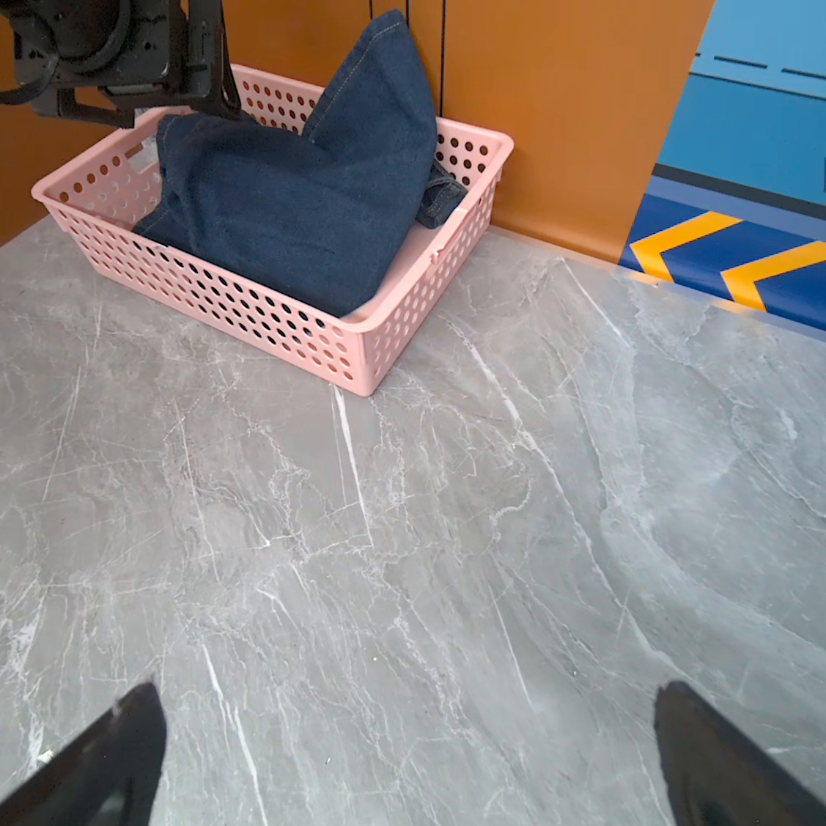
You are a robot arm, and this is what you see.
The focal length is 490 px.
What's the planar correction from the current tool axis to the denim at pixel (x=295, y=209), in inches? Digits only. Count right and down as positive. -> -3.8, -2.0
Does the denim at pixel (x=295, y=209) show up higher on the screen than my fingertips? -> yes
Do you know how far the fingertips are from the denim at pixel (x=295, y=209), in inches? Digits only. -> 17.1
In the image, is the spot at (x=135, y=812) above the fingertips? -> no
